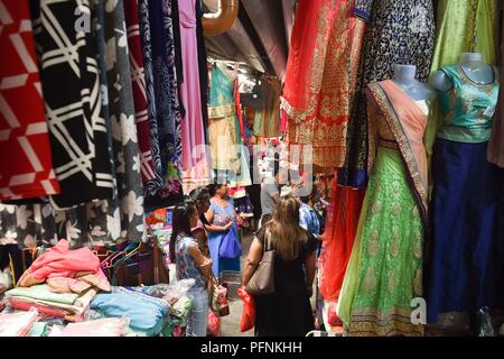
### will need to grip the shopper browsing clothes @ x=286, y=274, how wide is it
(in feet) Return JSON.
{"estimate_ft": 1.7}

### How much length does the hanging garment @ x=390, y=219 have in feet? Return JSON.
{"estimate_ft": 4.7}

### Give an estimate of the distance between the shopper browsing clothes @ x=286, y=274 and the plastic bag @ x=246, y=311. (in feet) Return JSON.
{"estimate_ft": 1.3}

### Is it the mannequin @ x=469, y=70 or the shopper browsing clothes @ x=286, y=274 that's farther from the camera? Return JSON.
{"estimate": "shopper browsing clothes"}

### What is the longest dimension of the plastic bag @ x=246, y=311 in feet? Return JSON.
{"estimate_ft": 1.0}

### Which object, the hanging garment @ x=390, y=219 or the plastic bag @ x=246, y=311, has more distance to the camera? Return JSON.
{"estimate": "plastic bag"}

